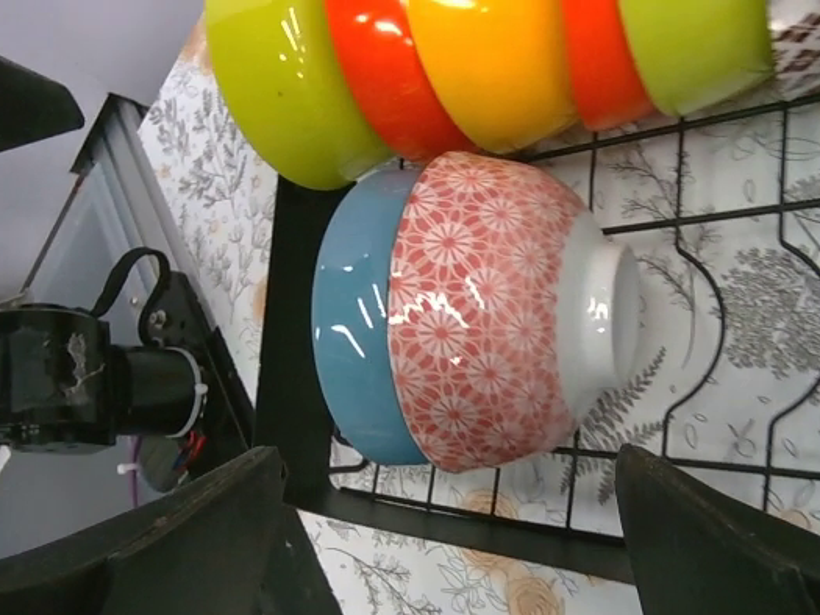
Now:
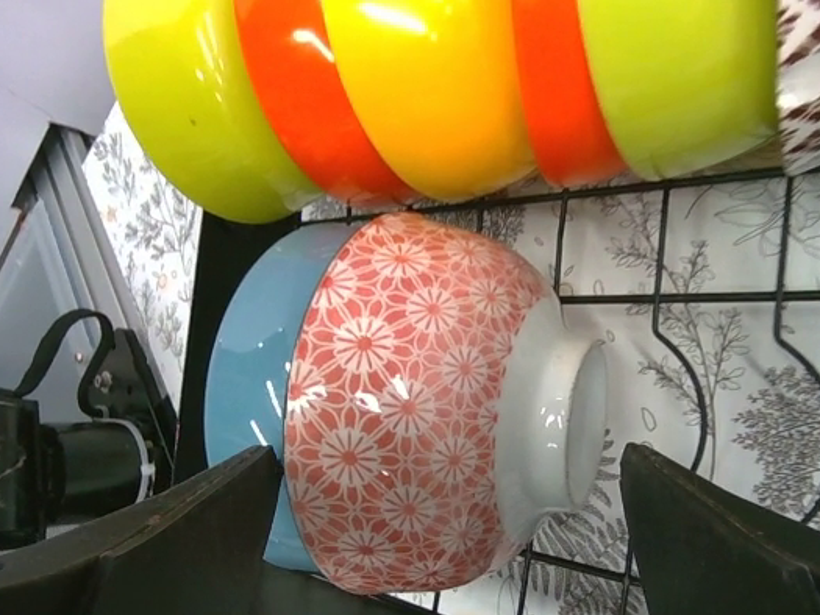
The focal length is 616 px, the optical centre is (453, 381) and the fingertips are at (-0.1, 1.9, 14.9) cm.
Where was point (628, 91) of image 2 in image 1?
[652, 33]
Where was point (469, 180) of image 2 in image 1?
[518, 130]
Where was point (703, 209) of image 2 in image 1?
[712, 144]
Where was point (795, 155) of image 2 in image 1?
[787, 75]
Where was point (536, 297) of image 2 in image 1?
[579, 209]
